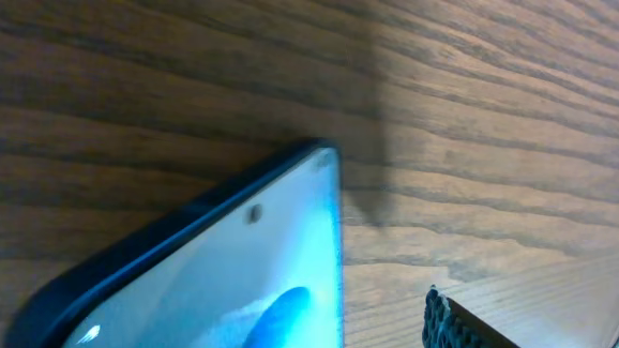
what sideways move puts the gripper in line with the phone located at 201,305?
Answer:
Left by 1.0 in
